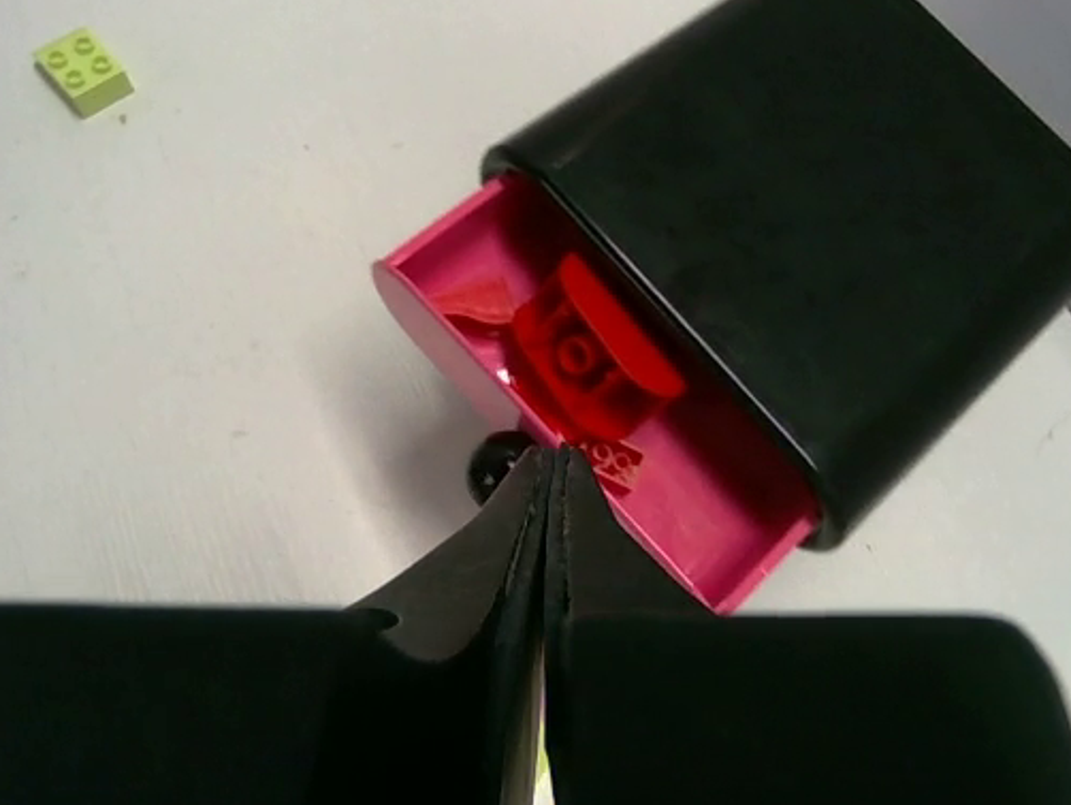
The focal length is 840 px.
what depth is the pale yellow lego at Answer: about 455 millimeters
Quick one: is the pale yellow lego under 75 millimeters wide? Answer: yes
